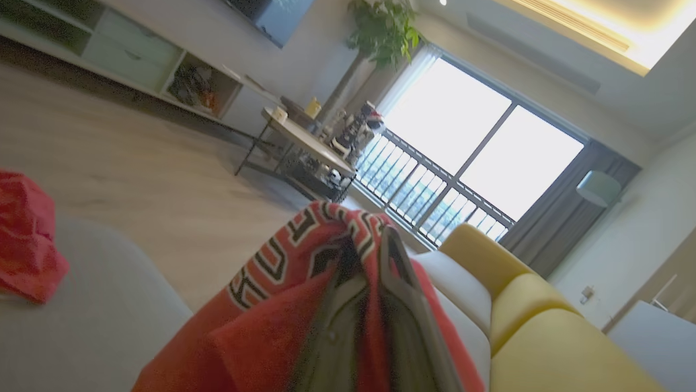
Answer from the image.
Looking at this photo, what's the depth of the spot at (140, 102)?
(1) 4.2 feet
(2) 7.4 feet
2
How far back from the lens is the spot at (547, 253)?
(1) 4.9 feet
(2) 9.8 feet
2
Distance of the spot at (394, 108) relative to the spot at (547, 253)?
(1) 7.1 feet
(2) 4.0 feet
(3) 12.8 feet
1
